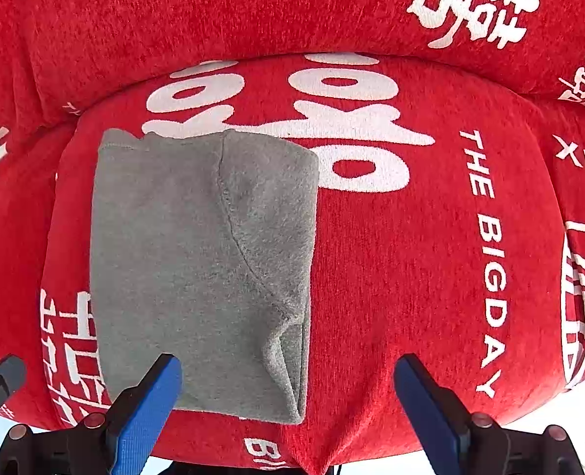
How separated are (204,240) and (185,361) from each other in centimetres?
11.0

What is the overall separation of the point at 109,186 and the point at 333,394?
0.319 meters

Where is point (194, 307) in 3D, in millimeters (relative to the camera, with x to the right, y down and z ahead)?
(-85, 59, 247)

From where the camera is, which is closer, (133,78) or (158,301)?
(158,301)

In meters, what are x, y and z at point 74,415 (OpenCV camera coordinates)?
(-0.315, 0.243, 0.289)

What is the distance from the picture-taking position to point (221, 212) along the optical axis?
263 millimetres

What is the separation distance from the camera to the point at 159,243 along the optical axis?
0.852 ft

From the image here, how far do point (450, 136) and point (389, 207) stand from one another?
15.0 cm

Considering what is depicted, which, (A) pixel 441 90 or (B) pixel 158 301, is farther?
(A) pixel 441 90

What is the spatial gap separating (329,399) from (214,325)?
14.1 centimetres

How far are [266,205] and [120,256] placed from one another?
149 millimetres

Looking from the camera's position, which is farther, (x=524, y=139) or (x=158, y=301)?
(x=524, y=139)

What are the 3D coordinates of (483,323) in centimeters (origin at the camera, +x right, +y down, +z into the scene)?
(21.6, 9.0, 28.0)

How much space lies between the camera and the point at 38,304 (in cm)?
32.9

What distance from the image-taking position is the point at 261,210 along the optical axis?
0.852 ft

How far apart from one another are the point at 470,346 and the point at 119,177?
1.384ft

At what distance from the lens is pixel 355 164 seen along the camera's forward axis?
0.328 meters

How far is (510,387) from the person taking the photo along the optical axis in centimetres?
27.2

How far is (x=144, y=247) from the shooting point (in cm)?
25.9

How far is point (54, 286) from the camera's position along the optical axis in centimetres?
31.9

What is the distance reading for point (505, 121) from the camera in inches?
14.08
